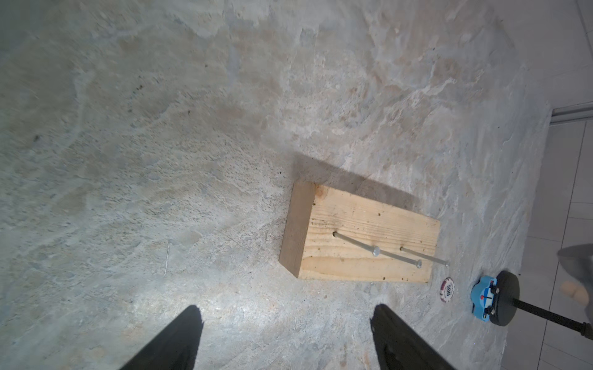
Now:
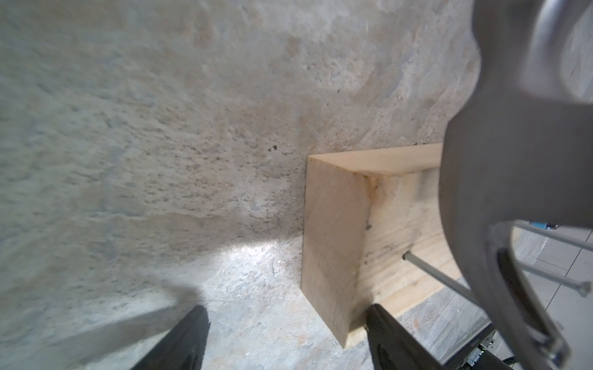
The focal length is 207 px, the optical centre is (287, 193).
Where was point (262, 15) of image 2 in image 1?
[286, 124]
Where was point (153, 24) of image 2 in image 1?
[251, 119]
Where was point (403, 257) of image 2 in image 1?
[333, 234]
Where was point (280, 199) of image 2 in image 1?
[278, 197]
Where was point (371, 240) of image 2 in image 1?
[315, 212]
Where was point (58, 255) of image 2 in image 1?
[188, 183]
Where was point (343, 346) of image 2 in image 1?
[296, 276]
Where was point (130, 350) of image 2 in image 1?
[187, 247]
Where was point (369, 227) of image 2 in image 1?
[314, 204]
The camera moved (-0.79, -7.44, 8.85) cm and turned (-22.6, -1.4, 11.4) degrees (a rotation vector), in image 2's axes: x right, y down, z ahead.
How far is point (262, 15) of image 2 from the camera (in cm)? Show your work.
In image 1: (286, 124)
Lens distortion: small, but non-square pixels can throw off triangulation
Depth by eye ≈ 7.2 cm
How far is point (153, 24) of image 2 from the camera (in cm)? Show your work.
In image 1: (251, 119)
Lens distortion: small, but non-square pixels can throw off triangulation
Depth by eye ≈ 6.0 cm
